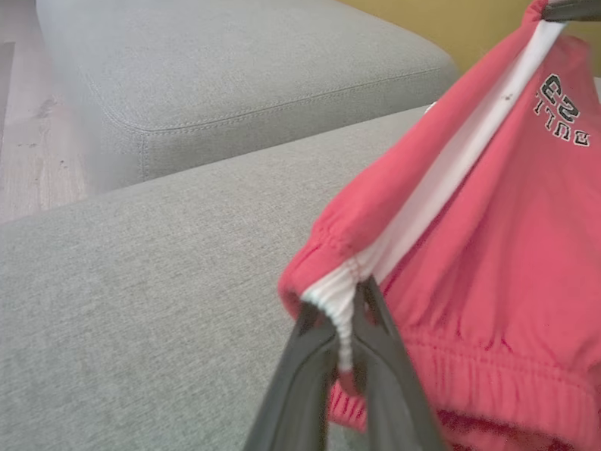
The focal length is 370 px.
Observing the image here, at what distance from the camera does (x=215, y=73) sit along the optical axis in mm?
474

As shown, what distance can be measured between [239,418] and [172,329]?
53 mm

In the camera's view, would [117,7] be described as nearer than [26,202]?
Yes

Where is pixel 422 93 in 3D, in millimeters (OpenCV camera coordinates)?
(187, -203, 561)

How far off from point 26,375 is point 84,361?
0.022m

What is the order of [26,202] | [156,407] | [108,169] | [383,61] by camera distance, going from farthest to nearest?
1. [26,202]
2. [383,61]
3. [108,169]
4. [156,407]

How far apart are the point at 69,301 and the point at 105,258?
1.12 inches

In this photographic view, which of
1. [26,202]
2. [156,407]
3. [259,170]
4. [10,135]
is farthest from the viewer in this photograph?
[10,135]

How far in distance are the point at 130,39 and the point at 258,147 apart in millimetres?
282

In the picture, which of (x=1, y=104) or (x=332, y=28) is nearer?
(x=332, y=28)

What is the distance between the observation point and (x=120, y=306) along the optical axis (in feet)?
0.584

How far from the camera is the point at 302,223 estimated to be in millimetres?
217

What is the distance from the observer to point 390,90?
0.531 m

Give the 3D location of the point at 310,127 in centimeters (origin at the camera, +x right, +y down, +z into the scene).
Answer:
(1.4, -12.5, 48.5)

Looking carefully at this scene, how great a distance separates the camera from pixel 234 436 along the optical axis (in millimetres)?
132

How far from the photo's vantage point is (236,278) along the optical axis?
188 millimetres

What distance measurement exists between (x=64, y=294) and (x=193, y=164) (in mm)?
265

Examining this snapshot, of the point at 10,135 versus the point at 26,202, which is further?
the point at 10,135

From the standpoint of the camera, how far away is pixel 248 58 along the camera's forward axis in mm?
500

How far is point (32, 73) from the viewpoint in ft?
4.705

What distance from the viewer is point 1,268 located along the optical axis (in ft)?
0.650

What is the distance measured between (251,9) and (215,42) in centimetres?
15.9

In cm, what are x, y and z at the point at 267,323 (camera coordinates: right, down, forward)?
(-1.4, 4.4, 16.7)
